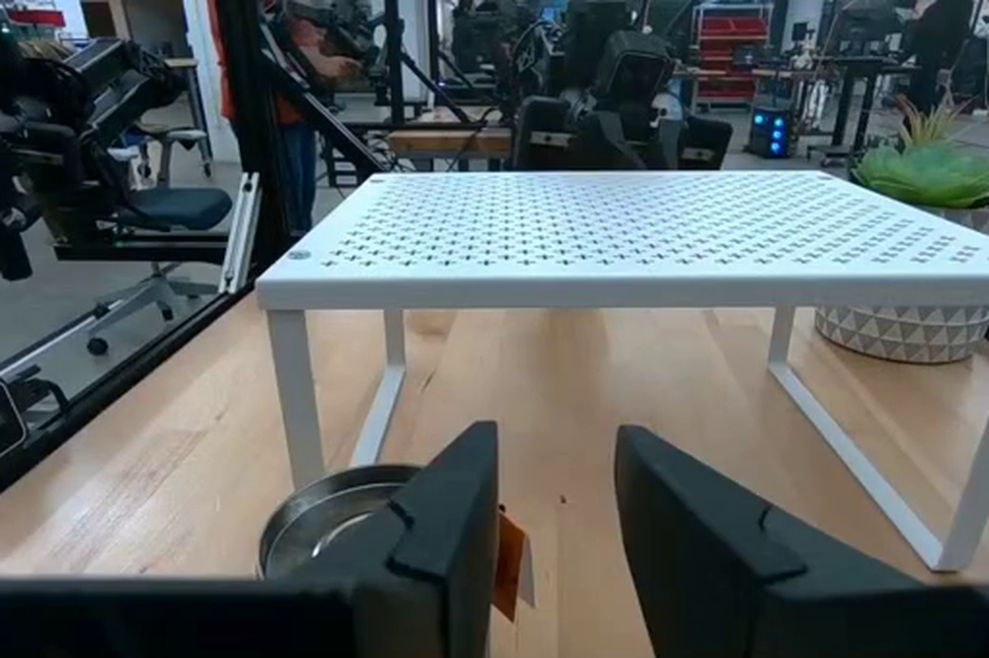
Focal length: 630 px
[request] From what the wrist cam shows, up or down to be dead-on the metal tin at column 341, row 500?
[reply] down
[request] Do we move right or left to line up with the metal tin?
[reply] left
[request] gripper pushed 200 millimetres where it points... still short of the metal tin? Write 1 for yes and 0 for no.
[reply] 0
